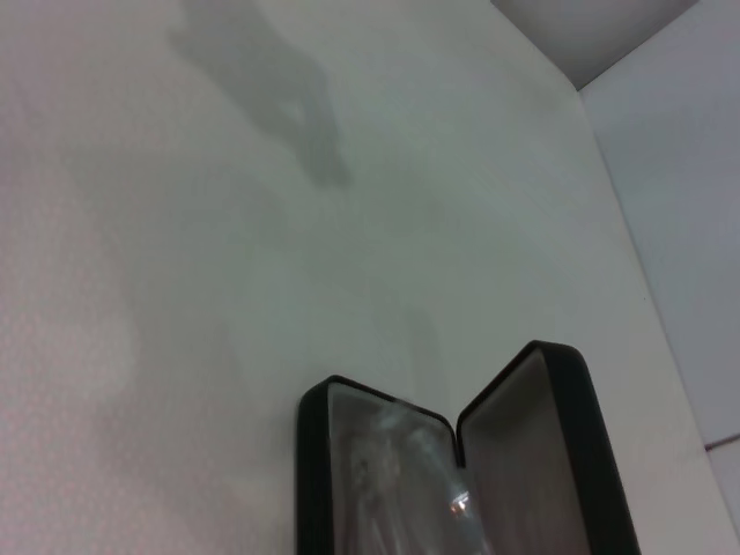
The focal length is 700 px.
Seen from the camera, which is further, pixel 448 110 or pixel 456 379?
pixel 448 110

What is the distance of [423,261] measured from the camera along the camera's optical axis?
331 mm

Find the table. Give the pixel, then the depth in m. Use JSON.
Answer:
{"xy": [175, 290], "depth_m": 0.212}

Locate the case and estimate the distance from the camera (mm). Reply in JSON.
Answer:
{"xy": [555, 461], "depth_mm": 201}

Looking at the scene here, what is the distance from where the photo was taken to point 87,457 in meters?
0.169

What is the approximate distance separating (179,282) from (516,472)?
4.73 inches

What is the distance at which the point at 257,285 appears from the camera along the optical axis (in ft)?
0.786

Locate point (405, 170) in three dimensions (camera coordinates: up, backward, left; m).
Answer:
(0.056, -0.360, -0.014)

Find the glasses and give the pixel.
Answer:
(393,474)

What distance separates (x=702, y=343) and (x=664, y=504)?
0.163 metres

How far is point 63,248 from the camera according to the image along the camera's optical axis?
0.626 feet

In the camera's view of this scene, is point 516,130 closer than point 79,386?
No

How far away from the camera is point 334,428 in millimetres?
218

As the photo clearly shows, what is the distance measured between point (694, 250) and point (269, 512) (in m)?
0.457

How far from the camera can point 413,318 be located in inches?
11.86

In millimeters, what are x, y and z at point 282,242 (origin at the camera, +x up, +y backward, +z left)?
(14, -260, 35)

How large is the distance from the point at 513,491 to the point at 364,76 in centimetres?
24.0

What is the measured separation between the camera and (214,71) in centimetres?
27.9

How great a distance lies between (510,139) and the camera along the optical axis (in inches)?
19.79

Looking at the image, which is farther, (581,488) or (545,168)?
(545,168)
